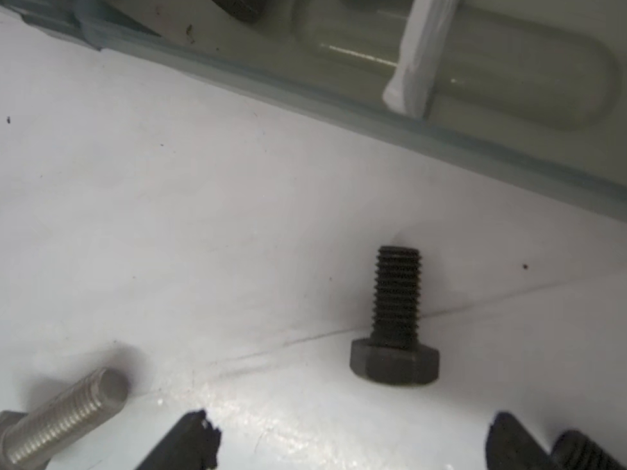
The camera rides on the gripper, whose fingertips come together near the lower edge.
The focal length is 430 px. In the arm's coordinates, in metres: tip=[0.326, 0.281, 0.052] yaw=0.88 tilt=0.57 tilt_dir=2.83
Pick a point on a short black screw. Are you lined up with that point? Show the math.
Short black screw: at (391, 358)
Spot straight below the gripper: (369, 372)
Offset right in the image ~ 0.010 m
Offset up in the image ~ 0.010 m
Image right, in the arm's axes = (cos(yaw), sin(yaw)) = (cos(0.88), sin(0.88)) = (0.637, 0.771)
Image up, in the arm's axes = (-sin(yaw), cos(yaw)) = (-0.771, 0.637)
Move = offset right * image right + offset up * image up = 0.010 * (0.637, 0.771) + 0.010 * (-0.771, 0.637) = (-0.001, 0.014) m
New position = tip + move = (0.326, 0.281) + (-0.001, 0.014) = (0.325, 0.295) m
Distance to move = sqrt((-0.001)**2 + 0.014**2) = 0.014 m
Lined up (within 0.02 m)? 0.014 < 0.02, so yes
